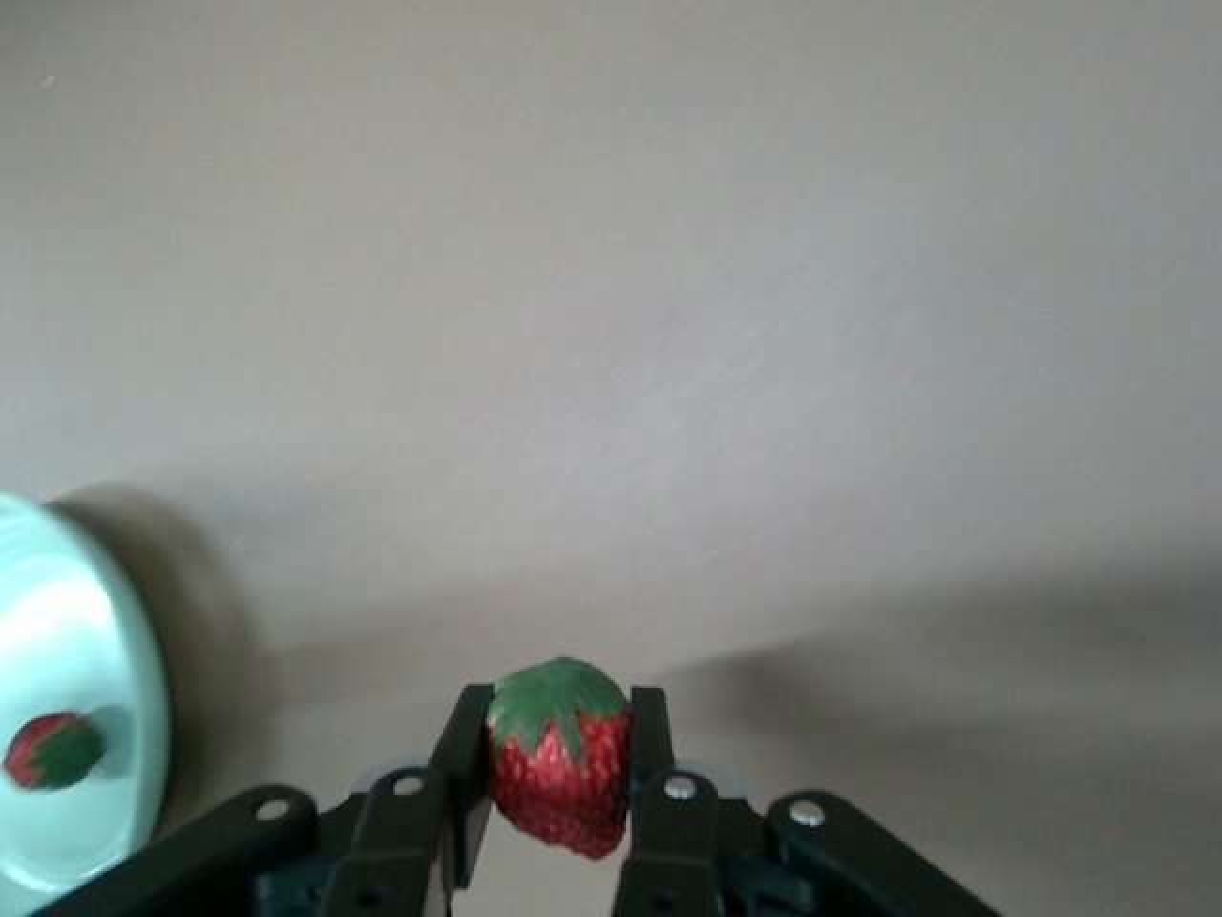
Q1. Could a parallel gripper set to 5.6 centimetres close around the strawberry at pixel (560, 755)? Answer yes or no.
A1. yes

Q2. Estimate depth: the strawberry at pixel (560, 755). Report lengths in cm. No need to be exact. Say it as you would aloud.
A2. thirteen centimetres

